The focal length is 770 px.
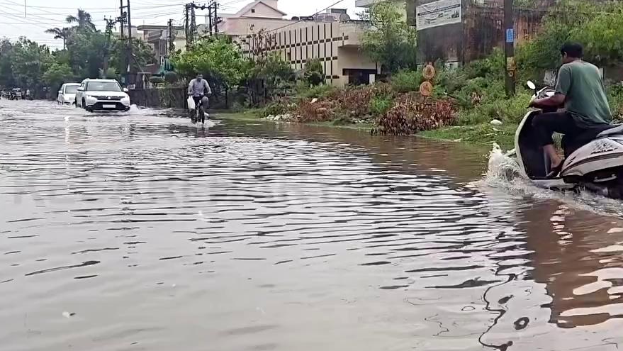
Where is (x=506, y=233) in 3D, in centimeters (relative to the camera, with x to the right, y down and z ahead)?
(159, 48, 623)

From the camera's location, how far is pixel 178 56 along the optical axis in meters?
41.7

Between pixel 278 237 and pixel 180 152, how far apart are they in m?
8.24

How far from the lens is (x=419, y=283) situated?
470cm

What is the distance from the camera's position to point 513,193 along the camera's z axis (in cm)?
844

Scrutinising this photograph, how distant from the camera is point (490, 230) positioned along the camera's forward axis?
252 inches

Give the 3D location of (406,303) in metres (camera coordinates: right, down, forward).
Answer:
(0.53, 0.71, 4.29)

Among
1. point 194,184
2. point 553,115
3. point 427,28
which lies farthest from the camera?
point 427,28

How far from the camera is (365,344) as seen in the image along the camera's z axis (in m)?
3.67

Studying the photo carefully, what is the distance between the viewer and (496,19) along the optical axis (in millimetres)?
30577

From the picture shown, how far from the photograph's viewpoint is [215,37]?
4233 cm

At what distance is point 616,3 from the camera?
2431 centimetres

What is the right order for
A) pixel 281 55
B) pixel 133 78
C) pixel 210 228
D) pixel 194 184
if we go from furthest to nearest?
pixel 133 78, pixel 281 55, pixel 194 184, pixel 210 228

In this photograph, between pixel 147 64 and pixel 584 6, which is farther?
pixel 147 64

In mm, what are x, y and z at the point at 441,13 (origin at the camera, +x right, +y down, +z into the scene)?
(5457, -6799, 31905)

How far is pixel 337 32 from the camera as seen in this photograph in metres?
39.1

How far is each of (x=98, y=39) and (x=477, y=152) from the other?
68496mm

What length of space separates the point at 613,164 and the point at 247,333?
4565 millimetres

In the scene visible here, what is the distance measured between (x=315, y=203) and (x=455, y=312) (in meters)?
3.98

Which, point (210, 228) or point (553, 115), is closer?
point (210, 228)

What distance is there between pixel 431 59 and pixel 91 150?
69.0 ft

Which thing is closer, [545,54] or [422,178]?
[422,178]

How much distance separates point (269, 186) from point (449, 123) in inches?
458
